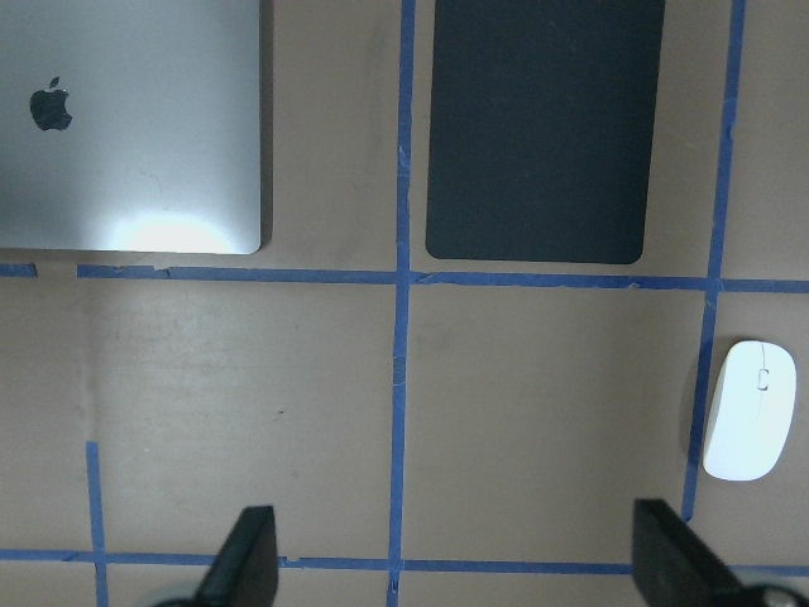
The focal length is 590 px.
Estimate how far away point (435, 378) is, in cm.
46.4
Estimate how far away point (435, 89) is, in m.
0.427
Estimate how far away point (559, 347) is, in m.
0.460
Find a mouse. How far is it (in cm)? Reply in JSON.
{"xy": [754, 395], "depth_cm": 44.7}
